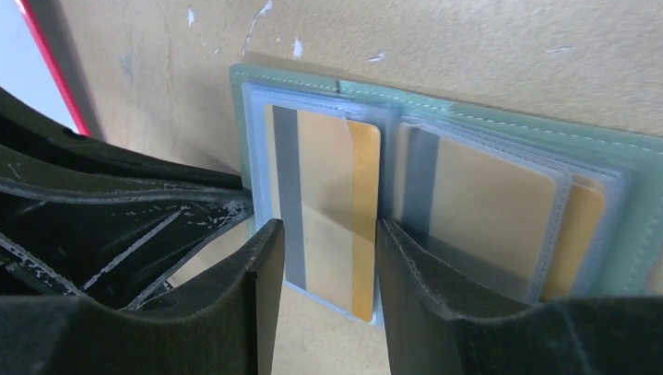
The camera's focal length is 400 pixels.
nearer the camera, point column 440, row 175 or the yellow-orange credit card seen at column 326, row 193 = point column 440, row 175
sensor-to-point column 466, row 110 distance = 121 millimetres
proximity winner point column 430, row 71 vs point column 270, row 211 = point column 430, row 71
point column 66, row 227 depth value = 155 millimetres
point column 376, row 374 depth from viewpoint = 198 millimetres
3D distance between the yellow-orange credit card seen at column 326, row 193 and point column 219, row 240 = 121 millimetres
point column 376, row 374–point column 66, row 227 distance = 153 millimetres
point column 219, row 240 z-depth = 253 millimetres
